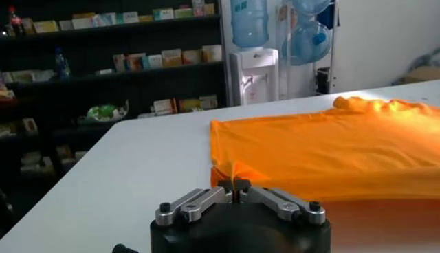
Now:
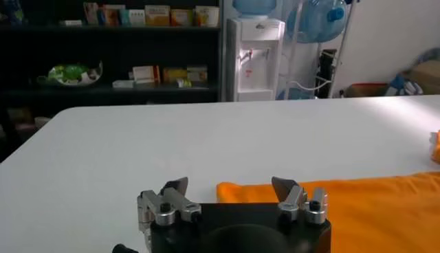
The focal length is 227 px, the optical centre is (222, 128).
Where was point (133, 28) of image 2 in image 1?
[152, 70]
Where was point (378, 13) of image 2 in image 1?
[362, 32]
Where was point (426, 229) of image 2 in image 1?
[339, 151]
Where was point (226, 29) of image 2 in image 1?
[229, 62]
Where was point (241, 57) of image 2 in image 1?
[244, 82]
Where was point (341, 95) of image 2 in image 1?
hidden
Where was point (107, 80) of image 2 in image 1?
[133, 114]
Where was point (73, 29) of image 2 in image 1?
[105, 76]
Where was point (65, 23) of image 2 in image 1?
[100, 72]
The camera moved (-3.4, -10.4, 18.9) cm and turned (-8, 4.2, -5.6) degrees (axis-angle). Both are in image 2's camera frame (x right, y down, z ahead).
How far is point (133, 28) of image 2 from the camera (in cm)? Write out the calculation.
Match in image 1: (152, 70)
Lens distortion: small
Without the rotation = (152, 70) rotated by (8, -4.2, 5.6) degrees = (137, 25)
Disparity in x = 137 - 133 = 4 px, too small to triangulate
Depth ≈ 136.9 cm
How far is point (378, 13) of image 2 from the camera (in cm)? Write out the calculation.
Match in image 1: (362, 32)
Lens distortion: small
Without the rotation = (362, 32) rotated by (8, -4.2, 5.6) degrees = (359, 12)
Disparity in x = 359 - 378 = -19 px
Pixels from centre = 359 - 222 = 137 px
Depth = (focal length × move right - pixels from centre × move ahead) / disparity = (227 × (-3.4) - 137 × 18.9) / (-19) = (-771.8 - 2589.3) / (-19) = -3361.1 / (-19) = 176.9 cm
